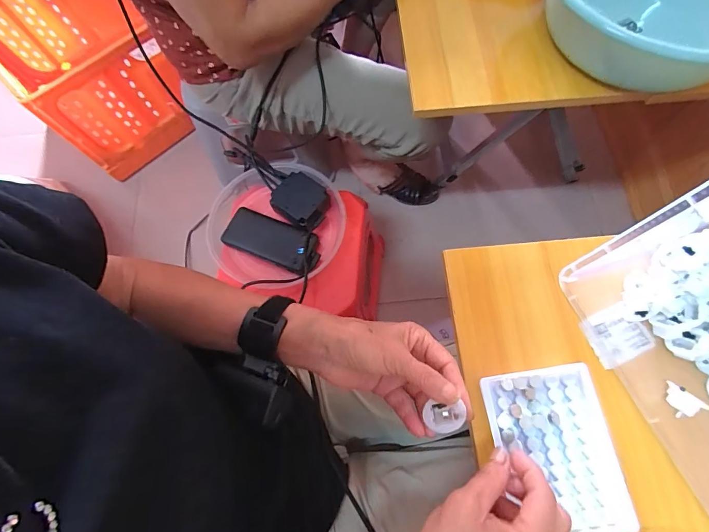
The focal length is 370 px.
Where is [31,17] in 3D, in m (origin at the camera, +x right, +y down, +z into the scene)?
(-0.771, -0.599, 0.919)

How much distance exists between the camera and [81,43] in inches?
40.57

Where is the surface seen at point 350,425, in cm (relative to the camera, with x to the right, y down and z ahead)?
(-0.3, 19.8, 47.0)

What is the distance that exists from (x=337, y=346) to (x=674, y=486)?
310mm

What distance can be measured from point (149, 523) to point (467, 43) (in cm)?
78.0

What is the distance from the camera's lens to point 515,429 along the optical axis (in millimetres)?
319

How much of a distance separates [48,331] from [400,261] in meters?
0.782

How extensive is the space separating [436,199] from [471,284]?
24.99 inches

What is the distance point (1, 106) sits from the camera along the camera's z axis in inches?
59.91

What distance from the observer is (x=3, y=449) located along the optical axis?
0.510ft

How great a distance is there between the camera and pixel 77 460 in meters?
0.176

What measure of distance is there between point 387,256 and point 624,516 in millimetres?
678

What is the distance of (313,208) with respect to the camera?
623mm

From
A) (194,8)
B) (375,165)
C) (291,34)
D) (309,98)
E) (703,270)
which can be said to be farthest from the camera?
(375,165)

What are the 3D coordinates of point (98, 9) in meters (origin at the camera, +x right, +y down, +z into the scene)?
(-0.654, -0.662, 0.974)

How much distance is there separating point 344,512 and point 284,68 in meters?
0.630

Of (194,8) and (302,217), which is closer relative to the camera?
(194,8)

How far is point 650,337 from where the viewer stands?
0.342 metres

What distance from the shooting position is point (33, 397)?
170 millimetres

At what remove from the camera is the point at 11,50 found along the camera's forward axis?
943 mm

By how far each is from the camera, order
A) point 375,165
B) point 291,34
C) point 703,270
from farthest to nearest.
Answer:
point 375,165
point 291,34
point 703,270

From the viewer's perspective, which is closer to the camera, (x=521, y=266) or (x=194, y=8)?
(x=521, y=266)

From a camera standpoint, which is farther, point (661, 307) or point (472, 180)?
point (472, 180)
